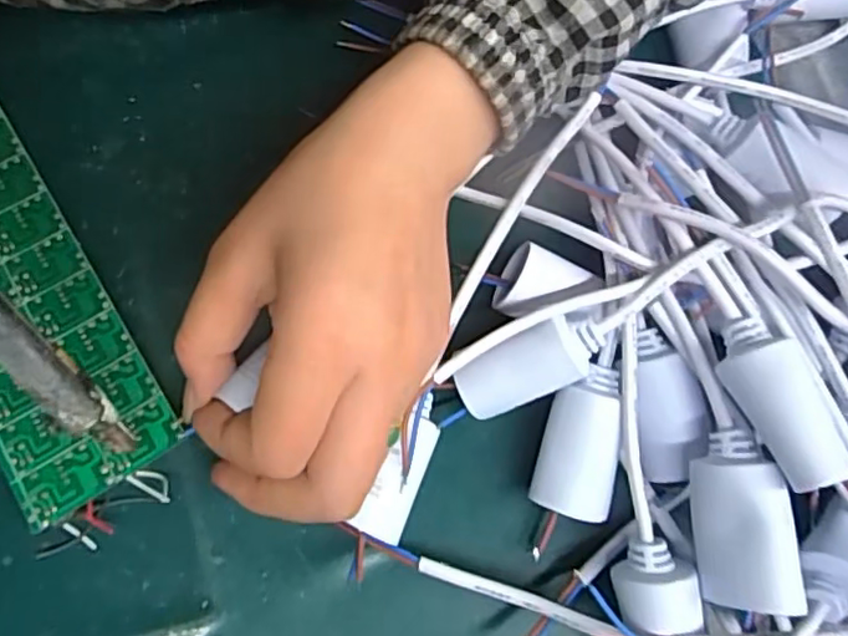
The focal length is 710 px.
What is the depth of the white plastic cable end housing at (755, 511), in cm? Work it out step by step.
Edges: (730, 428), (757, 614)
Physical size ~ 5.8 cm
Size in the image = sqrt((757 - 730)**2 + (614 - 428)**2) = 188 px
Depth = focal length * physical size / size in the image = 710 * 5.8 / 188 = 21.9 cm
